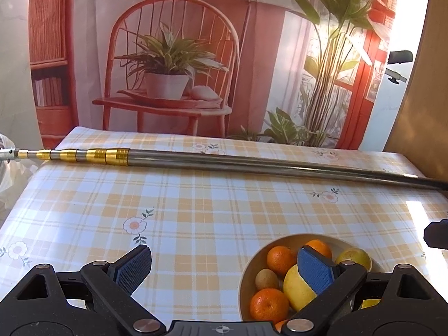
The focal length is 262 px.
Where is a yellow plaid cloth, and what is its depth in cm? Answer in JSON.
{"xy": [176, 223], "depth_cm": 33.9}
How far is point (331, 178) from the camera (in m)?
0.467
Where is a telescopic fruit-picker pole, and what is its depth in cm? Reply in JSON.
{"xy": [228, 160], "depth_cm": 43.8}
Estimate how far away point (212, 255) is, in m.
0.306
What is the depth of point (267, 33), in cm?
66.6
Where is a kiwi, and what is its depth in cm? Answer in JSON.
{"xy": [265, 279], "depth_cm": 25.3}
